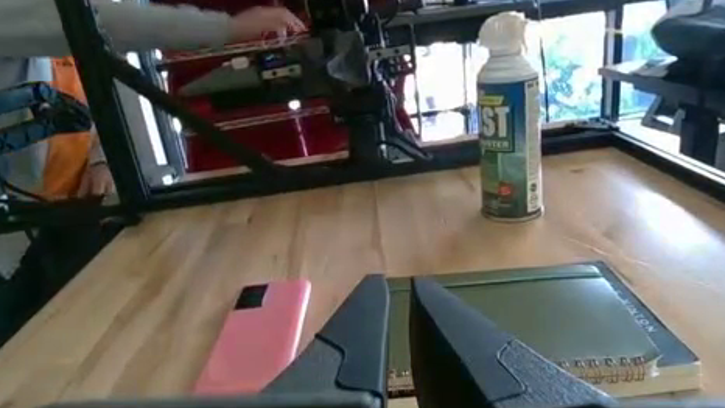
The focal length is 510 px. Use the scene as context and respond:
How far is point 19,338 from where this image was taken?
41.9 centimetres

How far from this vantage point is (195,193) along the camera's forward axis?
27.51 inches

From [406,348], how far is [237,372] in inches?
11.37

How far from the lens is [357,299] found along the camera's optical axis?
8.8cm

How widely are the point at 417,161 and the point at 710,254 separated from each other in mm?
375

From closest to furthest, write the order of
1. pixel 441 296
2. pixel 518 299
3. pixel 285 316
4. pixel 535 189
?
1. pixel 441 296
2. pixel 518 299
3. pixel 285 316
4. pixel 535 189

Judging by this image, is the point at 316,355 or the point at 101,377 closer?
the point at 316,355

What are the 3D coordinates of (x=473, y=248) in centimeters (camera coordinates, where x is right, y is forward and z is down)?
(10.5, 47.3, 4.2)

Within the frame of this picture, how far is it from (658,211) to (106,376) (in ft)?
1.690

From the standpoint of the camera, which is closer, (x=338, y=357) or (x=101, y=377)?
(x=338, y=357)

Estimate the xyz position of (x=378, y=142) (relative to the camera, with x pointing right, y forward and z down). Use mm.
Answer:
(23, 705, -86)

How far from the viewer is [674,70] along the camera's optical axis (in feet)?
4.173

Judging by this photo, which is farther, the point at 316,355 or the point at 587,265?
the point at 587,265

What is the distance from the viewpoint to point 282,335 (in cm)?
37.9

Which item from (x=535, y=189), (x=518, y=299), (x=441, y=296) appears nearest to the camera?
(x=441, y=296)

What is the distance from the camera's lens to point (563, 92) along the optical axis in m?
3.262

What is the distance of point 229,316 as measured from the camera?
0.407 meters

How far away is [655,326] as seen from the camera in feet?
0.996

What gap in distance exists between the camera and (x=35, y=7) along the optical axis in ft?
2.454

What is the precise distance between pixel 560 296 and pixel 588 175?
33.0cm

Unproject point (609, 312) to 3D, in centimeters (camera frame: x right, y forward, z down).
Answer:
(15.2, 30.6, 6.7)

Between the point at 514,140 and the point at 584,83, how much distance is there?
3.104 m

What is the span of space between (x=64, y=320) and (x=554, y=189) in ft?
1.705
